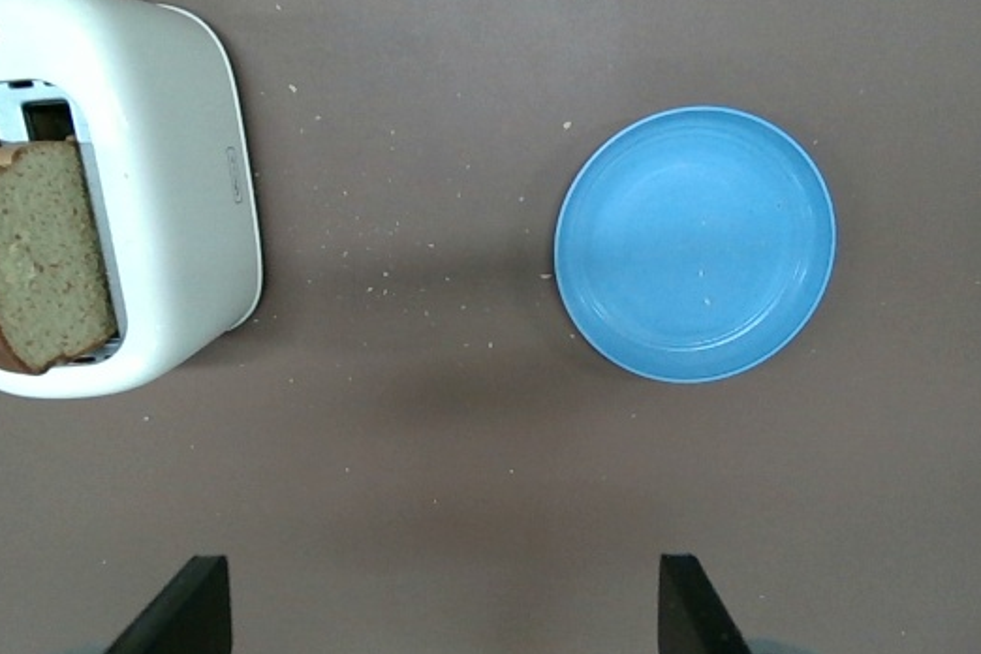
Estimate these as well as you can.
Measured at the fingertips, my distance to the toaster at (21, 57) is 13.7 in.
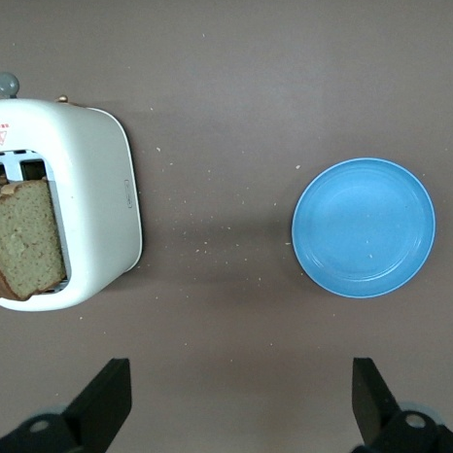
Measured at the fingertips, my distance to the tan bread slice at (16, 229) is 11.3 in.
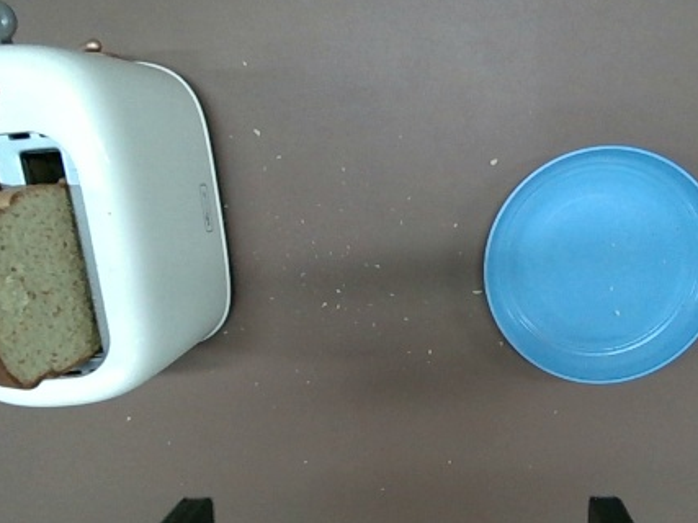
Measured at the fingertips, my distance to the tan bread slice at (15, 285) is 11.2 in.
